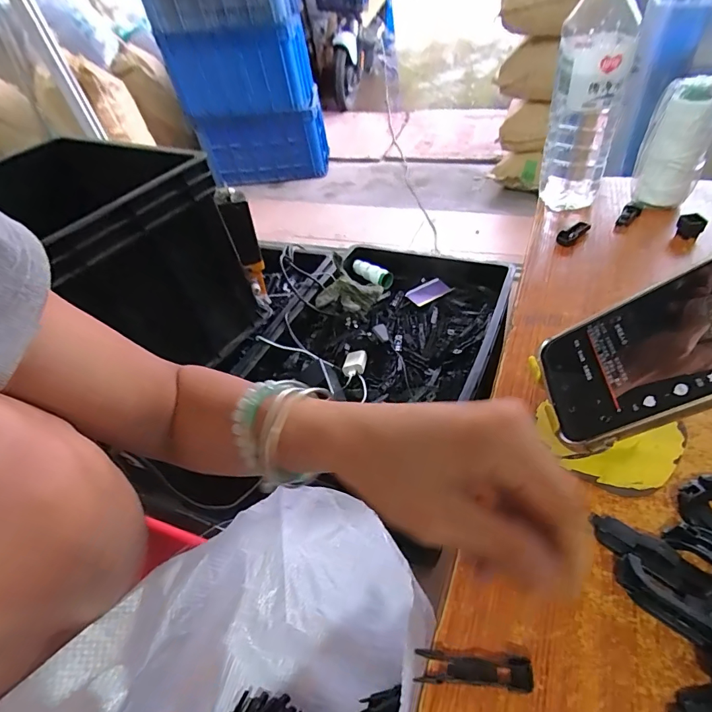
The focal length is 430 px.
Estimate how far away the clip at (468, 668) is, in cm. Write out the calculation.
Edge pixels: (415, 680), (534, 684)
Real size ≈ 5.8 cm
Size in the image = √((534 − 415)² + (684 − 680)²) = 119 px
Distance = focal length × real size / size in the image = 430 × 5.8 / 119 = 21.0 cm
